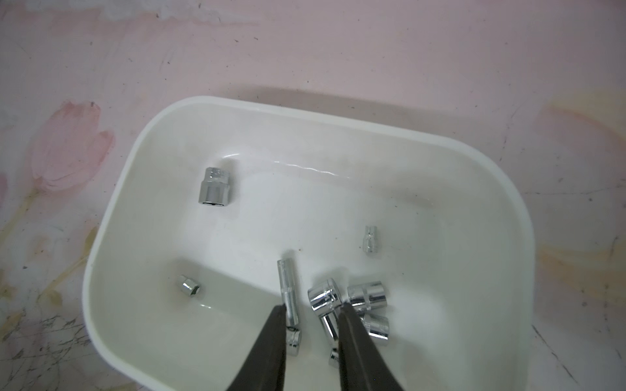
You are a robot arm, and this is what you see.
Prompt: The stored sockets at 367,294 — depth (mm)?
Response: About 161mm.

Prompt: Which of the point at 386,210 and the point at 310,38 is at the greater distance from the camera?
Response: The point at 310,38.

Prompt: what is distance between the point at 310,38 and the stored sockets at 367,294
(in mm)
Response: About 234mm.

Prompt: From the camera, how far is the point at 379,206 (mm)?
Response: About 182mm.

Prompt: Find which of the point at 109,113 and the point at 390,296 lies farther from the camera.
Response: The point at 109,113.

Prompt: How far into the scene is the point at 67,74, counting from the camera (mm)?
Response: About 280mm.

